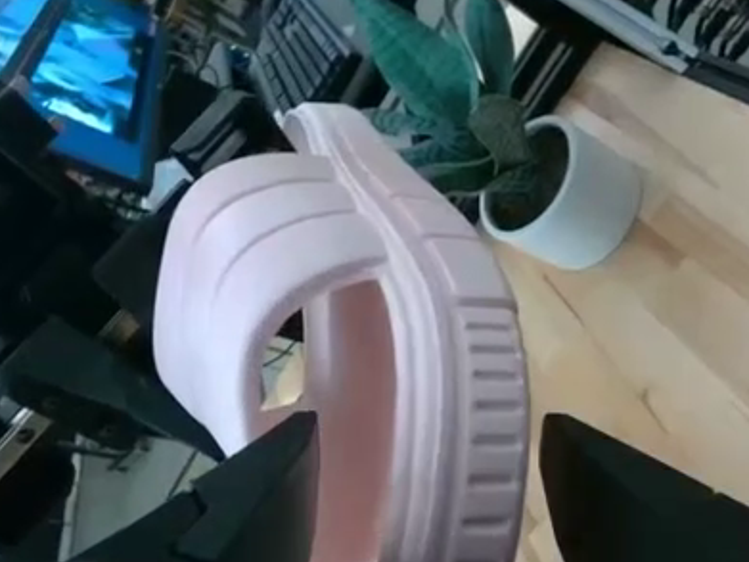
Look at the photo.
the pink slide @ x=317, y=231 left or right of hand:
left
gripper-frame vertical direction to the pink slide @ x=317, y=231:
up
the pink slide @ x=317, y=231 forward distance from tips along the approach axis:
24 mm
